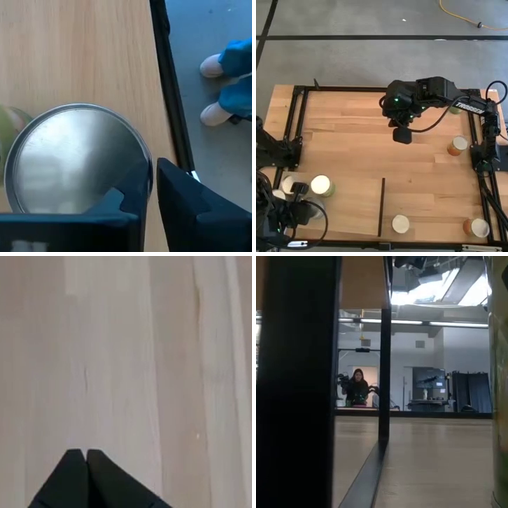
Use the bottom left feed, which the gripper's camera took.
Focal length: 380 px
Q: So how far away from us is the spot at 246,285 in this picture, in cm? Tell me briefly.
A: The range from the camera to the spot at 246,285 is 45.0 cm.
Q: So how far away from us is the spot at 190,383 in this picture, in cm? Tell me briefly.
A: The range from the camera to the spot at 190,383 is 42.0 cm.
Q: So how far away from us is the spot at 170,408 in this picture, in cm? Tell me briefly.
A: The range from the camera to the spot at 170,408 is 41.2 cm.
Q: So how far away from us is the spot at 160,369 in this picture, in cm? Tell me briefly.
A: The range from the camera to the spot at 160,369 is 41.8 cm.
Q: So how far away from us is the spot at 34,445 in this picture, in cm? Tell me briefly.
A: The range from the camera to the spot at 34,445 is 38.3 cm.
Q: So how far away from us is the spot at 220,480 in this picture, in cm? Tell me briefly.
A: The range from the camera to the spot at 220,480 is 40.4 cm.
